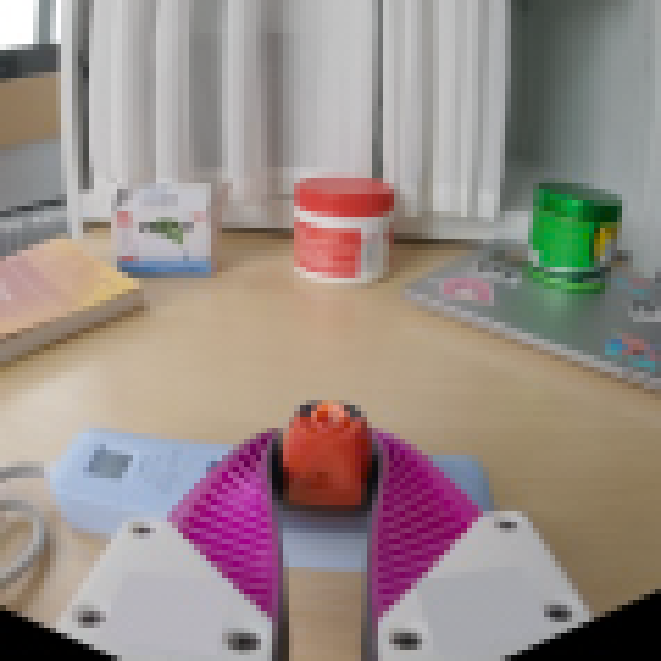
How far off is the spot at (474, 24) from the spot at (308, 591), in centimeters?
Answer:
50.2 cm
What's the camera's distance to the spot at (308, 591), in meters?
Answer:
0.180 m
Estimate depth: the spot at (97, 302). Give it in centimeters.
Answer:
35.7 cm
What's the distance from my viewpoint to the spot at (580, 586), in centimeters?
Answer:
17.1 cm
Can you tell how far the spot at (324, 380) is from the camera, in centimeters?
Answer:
32.0 cm
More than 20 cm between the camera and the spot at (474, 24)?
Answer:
Yes
